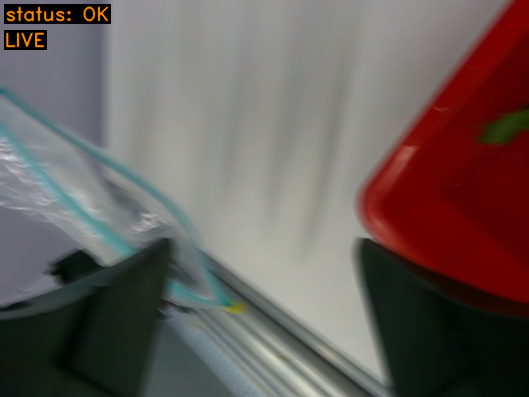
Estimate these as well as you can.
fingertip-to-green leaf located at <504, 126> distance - 16.0 cm.
